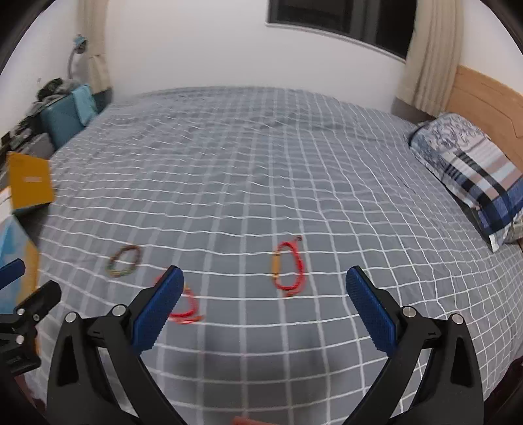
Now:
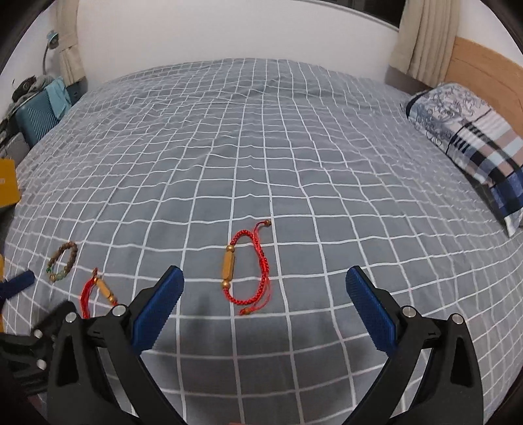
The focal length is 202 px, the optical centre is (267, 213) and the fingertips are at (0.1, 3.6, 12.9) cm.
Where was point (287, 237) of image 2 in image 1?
[313, 247]
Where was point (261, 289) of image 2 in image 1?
[298, 280]
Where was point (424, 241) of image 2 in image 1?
[410, 254]
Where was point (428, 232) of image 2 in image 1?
[415, 247]
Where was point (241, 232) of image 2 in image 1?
[283, 243]
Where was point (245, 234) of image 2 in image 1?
[286, 245]
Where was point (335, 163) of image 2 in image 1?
[346, 193]
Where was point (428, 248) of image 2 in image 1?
[413, 258]
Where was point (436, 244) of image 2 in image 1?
[420, 256]
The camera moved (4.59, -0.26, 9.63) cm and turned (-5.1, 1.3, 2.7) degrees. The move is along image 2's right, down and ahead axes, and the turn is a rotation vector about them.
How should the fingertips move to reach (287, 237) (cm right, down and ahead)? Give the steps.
Match in image 1: (313, 247)
Lens distortion: too large to triangulate
Depth by eye ≈ 21.4 cm
Right of the camera = (x − centre x) × depth / focal length = (287 − 267) × 21.4 / 202 = 2.1 cm
Down from the camera = (y − centre y) × depth / focal length = (237 − 213) × 21.4 / 202 = 2.5 cm
From the fingertips = (right, down, depth) − fingertips = (2.1, 2.5, 21.4) − (0.1, 3.6, 12.9) = (2.0, -1.1, 8.5) cm
Between the fingers? no
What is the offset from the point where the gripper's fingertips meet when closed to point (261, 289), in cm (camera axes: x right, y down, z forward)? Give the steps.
Match in image 1: (298, 280)
Lens distortion: too large to triangulate
Depth by eye ≈ 16.9 cm
Right of the camera ≈ -0.5 cm
Down from the camera ≈ 6.7 cm
From the fingertips = (right, down, depth) − fingertips = (-0.5, 6.7, 16.9) − (0.1, 3.6, 12.9) = (-0.6, 3.1, 4.0) cm
Between the fingers? no
